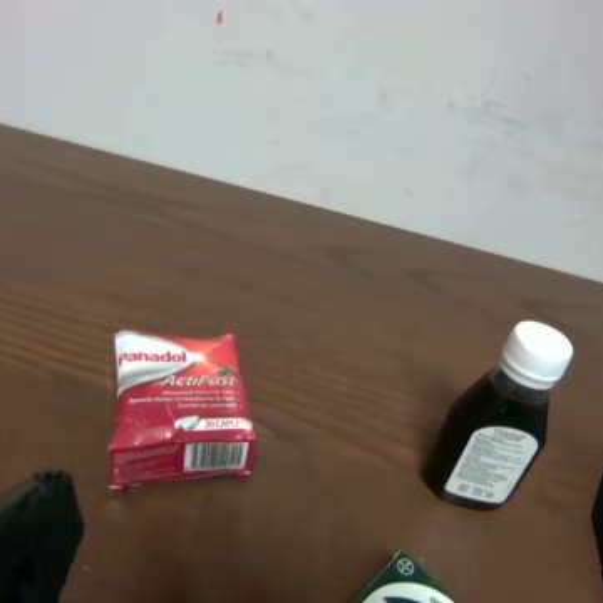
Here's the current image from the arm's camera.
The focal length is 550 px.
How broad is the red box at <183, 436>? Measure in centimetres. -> 6.4 cm
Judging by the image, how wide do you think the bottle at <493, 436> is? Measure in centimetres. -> 4.7 cm
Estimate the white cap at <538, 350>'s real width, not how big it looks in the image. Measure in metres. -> 0.030 m
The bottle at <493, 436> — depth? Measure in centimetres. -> 27.7 cm
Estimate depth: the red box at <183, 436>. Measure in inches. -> 10.4 in
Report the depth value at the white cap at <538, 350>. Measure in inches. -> 10.0 in
